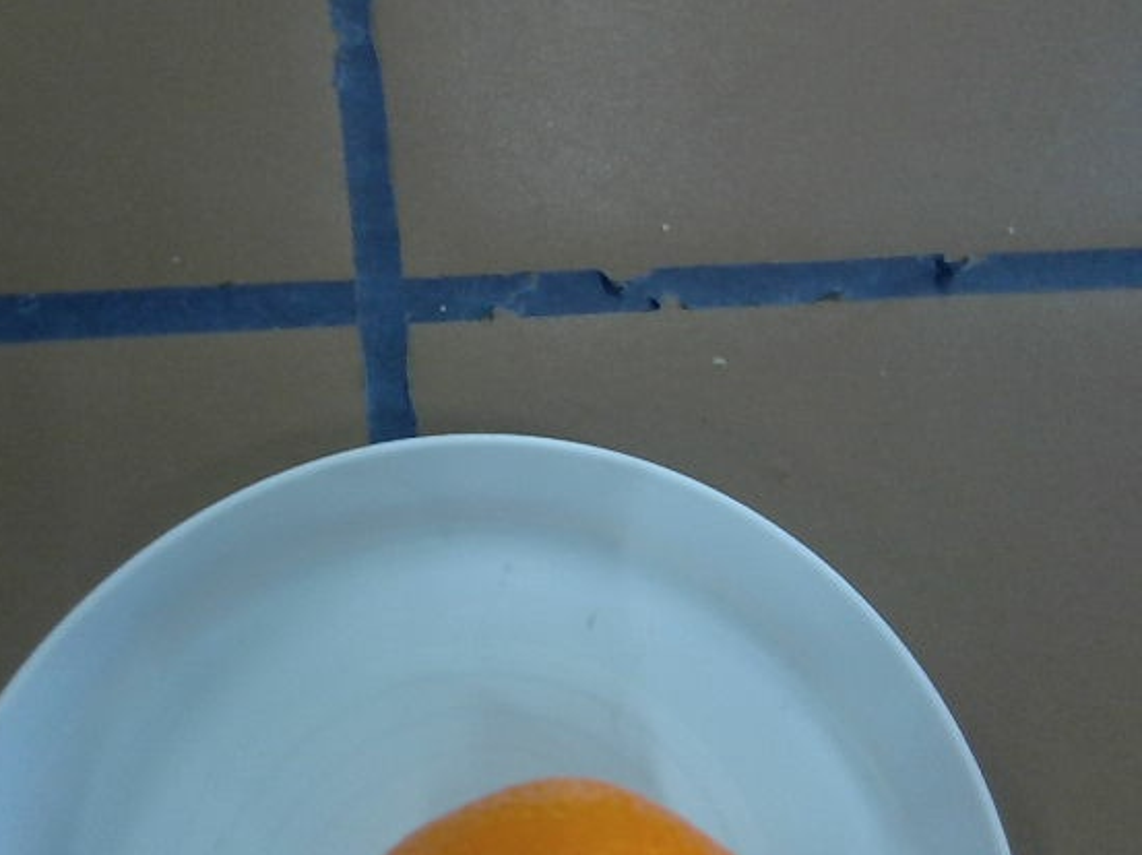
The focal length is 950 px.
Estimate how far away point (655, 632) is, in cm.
18.5
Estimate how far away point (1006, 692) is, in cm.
19.8
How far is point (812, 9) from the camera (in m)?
0.22
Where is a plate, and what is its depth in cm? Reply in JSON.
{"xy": [405, 628], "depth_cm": 17.9}
